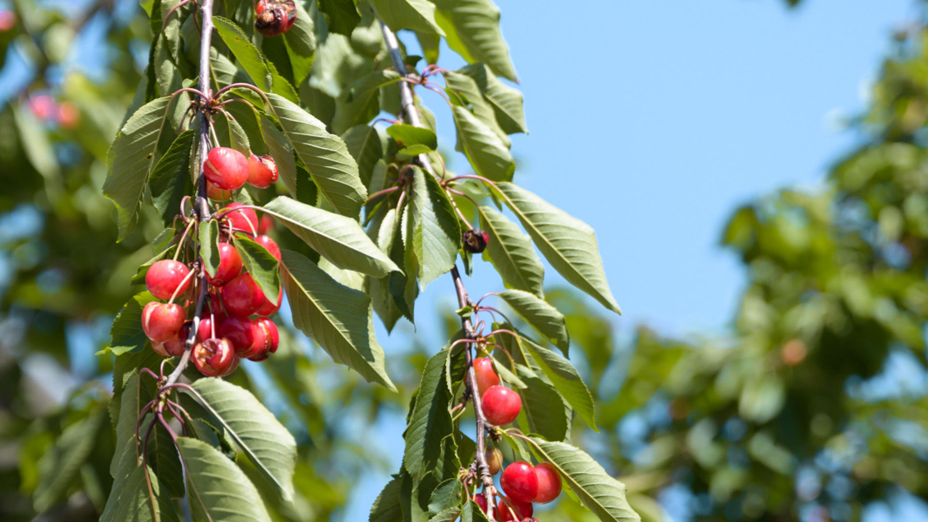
What's the depth of the bunch of cherries hanging at (225, 288) in this frame (centimeters)? Answer: 56.3 centimetres
What's the depth of the tree branch at (458, 285) in this frame (centimeters)? Answer: 69.3 centimetres
What's the depth of the green leaf at (133, 160) in this frame (centimeters)? Answer: 61.5 centimetres
What's the depth of pixel (425, 414) in this frame (centimeters)? Answer: 60.6 centimetres
